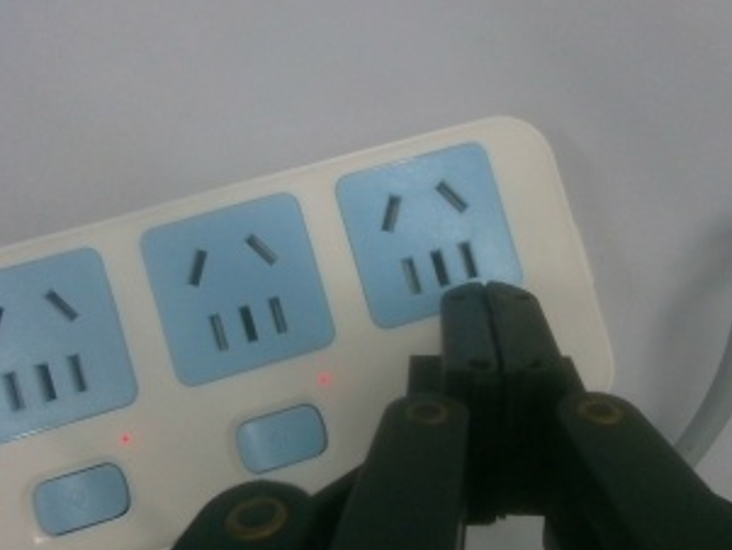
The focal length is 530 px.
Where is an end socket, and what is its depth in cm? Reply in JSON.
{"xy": [426, 251], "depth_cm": 11.5}
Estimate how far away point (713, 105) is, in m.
0.15
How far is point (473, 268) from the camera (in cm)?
11.6
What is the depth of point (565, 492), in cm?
7.0
